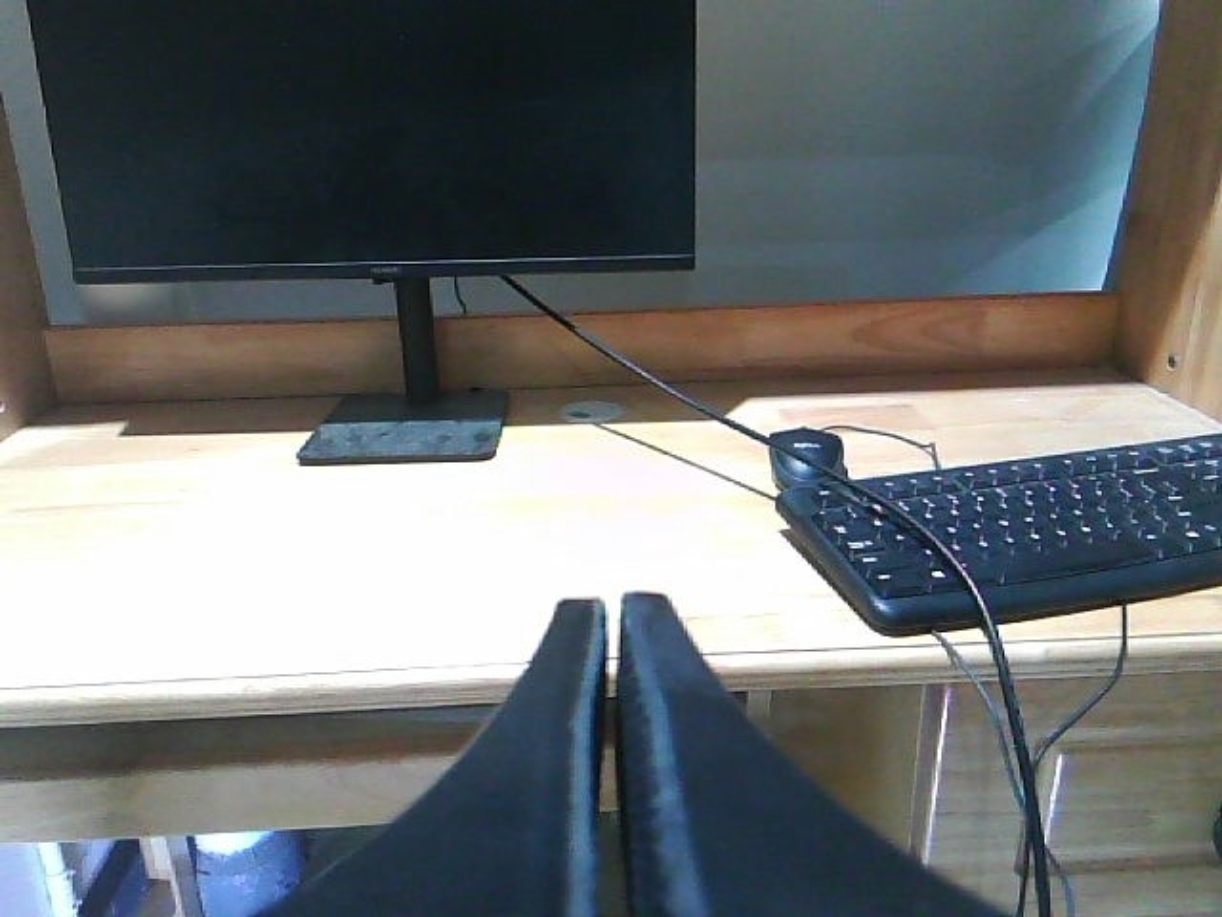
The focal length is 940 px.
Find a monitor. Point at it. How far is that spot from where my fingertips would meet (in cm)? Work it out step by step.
Where the fingertips would meet: pixel (612, 664), depth ≈ 12.0 cm
Monitor: pixel (365, 134), depth ≈ 77.6 cm
Forward = object depth - fingertip depth = 77.6 - 12.0 = 65.6 cm
Right of the fingertips ≈ -20.1 cm
Down from the fingertips ≈ -27.1 cm
Total distance = √(forward² + right² + down²) = √(65.6² + (-20.1)² + (-27.1)²) = 73.8 cm
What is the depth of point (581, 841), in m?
0.060
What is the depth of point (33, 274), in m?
0.943
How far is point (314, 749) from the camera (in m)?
0.562
